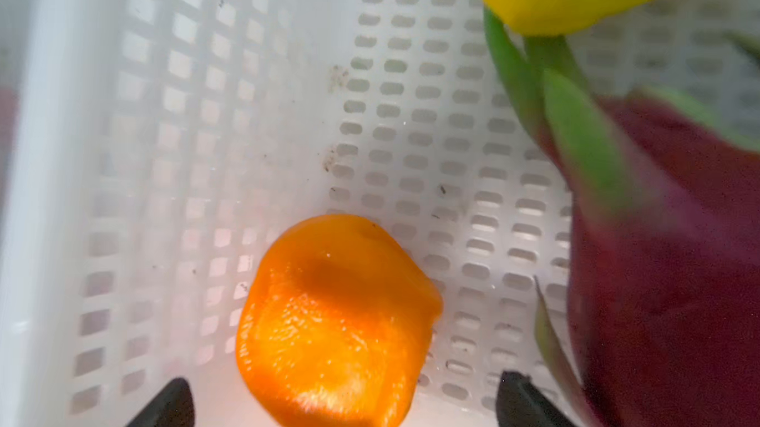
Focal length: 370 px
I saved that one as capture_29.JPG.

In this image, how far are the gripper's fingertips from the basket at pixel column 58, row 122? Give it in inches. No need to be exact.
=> 4 in
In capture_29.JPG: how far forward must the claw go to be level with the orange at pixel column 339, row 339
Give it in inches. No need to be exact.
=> 1 in
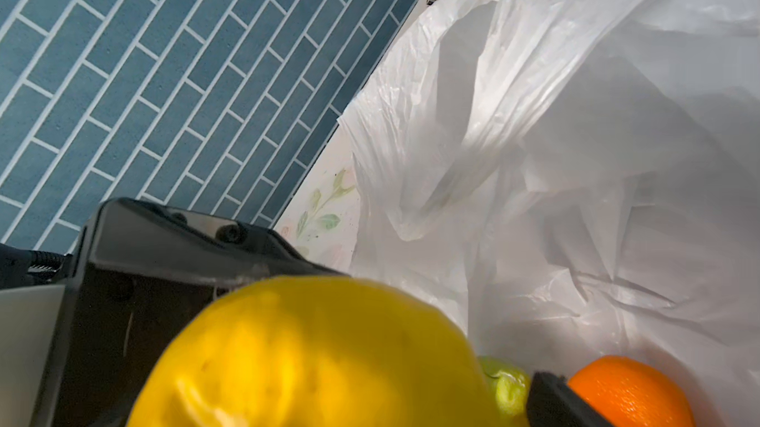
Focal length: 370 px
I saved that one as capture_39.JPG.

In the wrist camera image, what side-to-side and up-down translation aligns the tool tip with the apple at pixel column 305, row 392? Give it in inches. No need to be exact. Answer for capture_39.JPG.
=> 0 in left, then 1 in up
